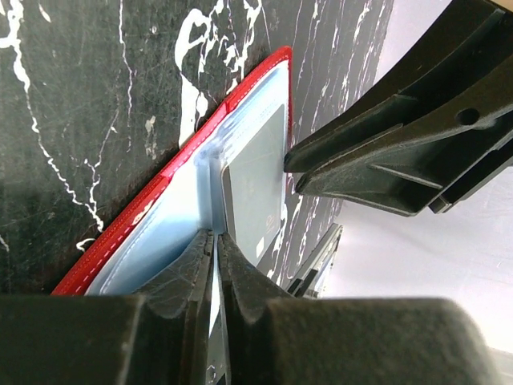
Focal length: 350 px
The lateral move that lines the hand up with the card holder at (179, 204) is 1cm to the left.
